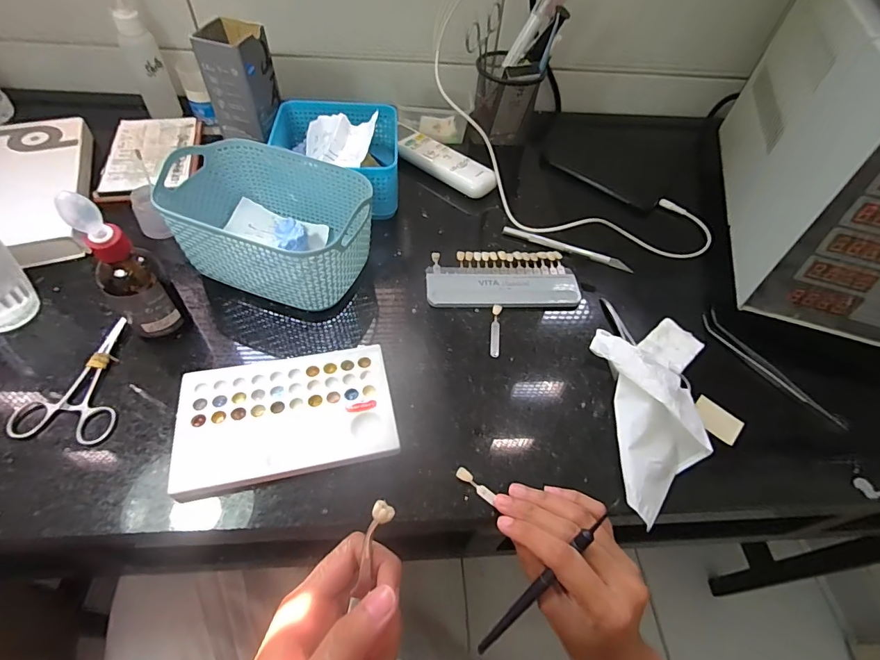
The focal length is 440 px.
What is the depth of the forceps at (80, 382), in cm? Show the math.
Opposite edges: (5, 430), (126, 323)
Real size across the view: about 12.4 cm
Apparent size = sqrt((126 - 5)^2 + (430 - 323)^2) = 162 px
Distance = focal length * real size / apparent size = 440 * 12.4 / 162 = 33.7 cm
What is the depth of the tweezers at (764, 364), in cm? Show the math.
Opposite edges: (703, 314), (838, 429)
Real size across the view: about 16.5 cm
Apparent size = sqrt((838 - 703)^2 + (429 - 314)^2) = 177 px
Distance = focal length * real size / apparent size = 440 * 16.5 / 177 = 41.0 cm
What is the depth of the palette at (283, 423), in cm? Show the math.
Opposite edges: (173, 443), (392, 399)
Real size across the view: about 16.8 cm
Apparent size = sqrt((392 - 173)^2 + (443 - 399)^2) = 223 px
Distance = focal length * real size / apparent size = 440 * 16.8 / 223 = 33.1 cm
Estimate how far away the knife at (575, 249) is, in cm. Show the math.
Opposite edges: (502, 229), (630, 268)
Real size across the view: about 14.1 cm
Apparent size = sqrt((630 - 502)^2 + (268 - 229)^2) = 134 px
Distance = focal length * real size / apparent size = 440 * 14.1 / 134 = 46.3 cm
